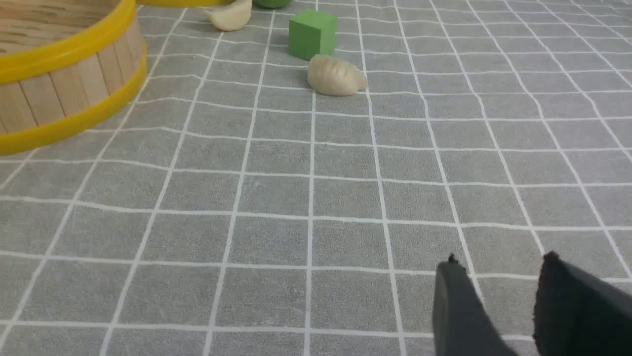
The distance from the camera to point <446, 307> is 9.1 cm.
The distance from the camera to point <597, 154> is 36.4 cm.
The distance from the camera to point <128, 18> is 35.0 cm.
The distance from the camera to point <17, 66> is 28.1 cm.
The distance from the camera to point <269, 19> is 50.0 cm.
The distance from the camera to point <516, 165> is 34.4 cm.
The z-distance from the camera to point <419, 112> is 38.9 cm.
